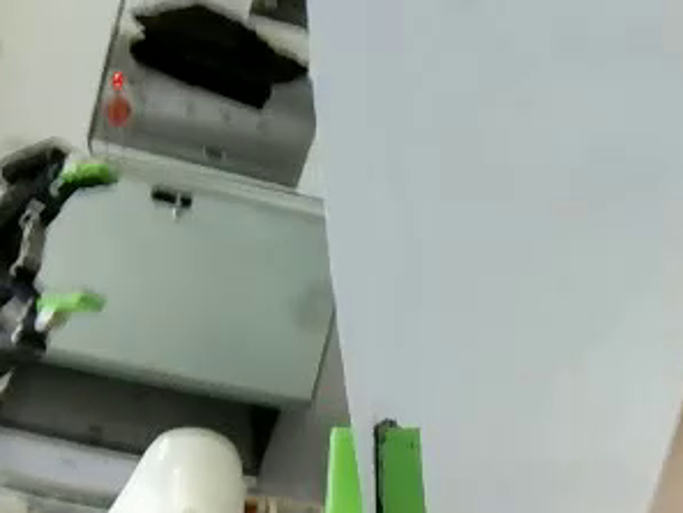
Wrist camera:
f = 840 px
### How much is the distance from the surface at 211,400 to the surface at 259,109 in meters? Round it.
1.9 m

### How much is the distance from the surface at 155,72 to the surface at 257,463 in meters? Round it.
2.6 m

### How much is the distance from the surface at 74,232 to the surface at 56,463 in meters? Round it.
1.4 m

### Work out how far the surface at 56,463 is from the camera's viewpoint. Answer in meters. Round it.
4.7 m

